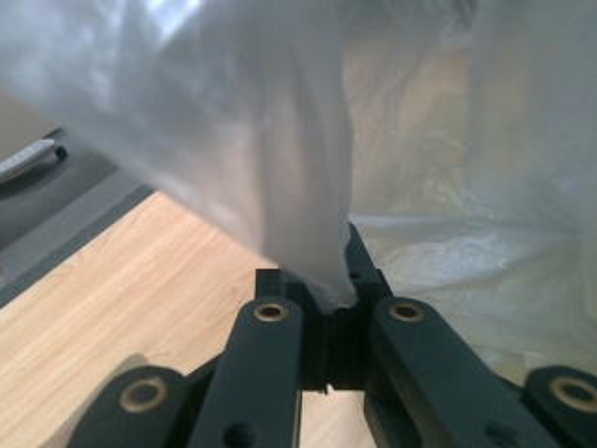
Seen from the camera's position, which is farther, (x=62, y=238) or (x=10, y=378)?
(x=62, y=238)

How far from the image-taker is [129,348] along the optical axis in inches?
12.70

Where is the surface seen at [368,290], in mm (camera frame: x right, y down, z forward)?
(14, 13, 81)

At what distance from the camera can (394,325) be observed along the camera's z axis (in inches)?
2.72

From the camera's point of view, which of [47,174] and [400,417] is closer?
[400,417]

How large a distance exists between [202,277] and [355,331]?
295 mm

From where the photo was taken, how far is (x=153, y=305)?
34.7 centimetres

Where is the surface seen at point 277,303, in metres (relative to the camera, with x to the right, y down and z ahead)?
(-0.004, 0.015, 0.077)

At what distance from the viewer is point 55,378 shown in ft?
1.037

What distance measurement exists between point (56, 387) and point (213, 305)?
0.460 feet

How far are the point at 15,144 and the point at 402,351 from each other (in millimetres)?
1500

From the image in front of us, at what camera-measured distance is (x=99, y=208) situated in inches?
57.47

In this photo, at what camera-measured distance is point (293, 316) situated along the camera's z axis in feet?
0.238

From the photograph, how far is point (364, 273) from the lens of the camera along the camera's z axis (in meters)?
0.085

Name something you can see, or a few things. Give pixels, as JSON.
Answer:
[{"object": "film", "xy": [249, 140]}]

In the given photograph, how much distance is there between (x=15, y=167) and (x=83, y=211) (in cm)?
45.6

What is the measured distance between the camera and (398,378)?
0.202ft

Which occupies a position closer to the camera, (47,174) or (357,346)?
(357,346)
